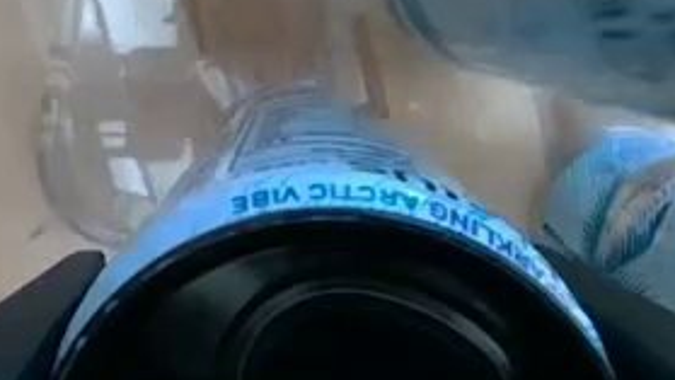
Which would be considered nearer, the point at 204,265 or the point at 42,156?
the point at 204,265

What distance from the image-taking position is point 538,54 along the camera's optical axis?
121 mm

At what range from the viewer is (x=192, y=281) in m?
0.070

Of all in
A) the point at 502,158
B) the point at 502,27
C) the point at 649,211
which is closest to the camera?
the point at 502,27

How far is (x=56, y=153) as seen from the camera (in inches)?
8.61

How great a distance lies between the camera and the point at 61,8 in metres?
0.210

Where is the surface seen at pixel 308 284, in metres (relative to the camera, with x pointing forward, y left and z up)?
(0.072, 0.003, -0.008)

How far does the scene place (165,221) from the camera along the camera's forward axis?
76mm

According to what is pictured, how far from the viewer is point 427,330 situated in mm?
73

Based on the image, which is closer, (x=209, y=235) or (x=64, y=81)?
(x=209, y=235)

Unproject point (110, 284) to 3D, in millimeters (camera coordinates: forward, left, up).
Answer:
(72, 21, -9)

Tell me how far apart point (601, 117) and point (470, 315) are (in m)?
0.181

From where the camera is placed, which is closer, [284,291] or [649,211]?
[284,291]

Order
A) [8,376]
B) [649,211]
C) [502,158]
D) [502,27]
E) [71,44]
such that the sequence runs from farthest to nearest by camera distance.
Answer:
[502,158], [71,44], [649,211], [502,27], [8,376]

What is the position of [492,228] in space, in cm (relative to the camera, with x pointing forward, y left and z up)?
(7.5, -1.4, -0.3)

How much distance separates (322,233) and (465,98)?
17.0 cm

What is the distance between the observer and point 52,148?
0.218 m

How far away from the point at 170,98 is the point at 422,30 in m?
0.075

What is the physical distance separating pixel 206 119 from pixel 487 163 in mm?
84

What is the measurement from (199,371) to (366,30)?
166 mm

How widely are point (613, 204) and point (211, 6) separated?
0.117 m

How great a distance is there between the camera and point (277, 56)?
222mm

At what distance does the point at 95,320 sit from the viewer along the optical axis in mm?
69
